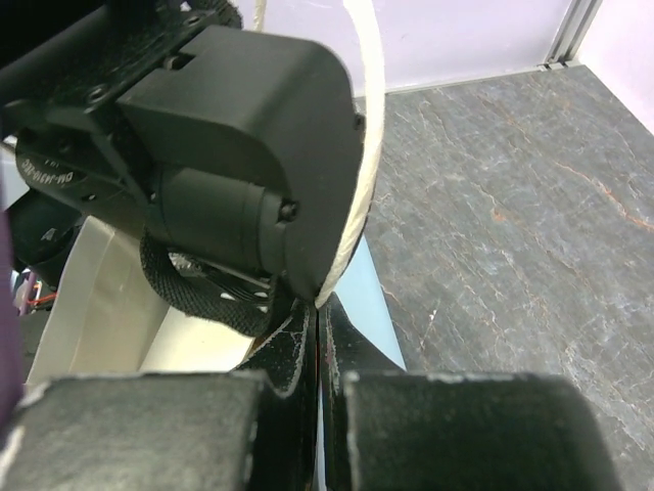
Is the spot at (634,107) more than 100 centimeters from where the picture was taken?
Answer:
nope
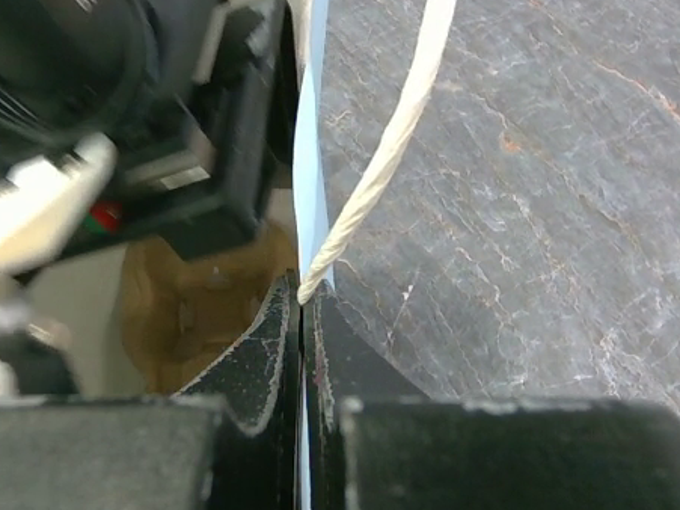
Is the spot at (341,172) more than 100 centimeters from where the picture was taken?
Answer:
nope
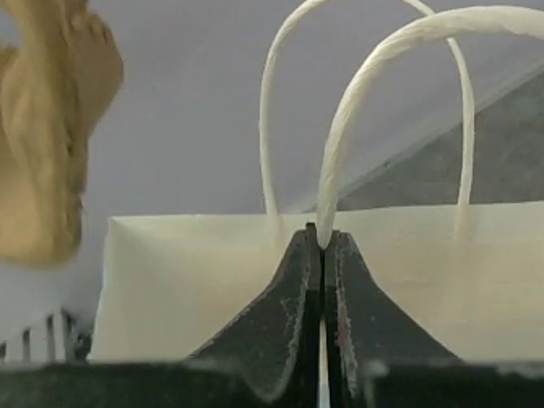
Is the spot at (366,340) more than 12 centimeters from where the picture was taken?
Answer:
nope
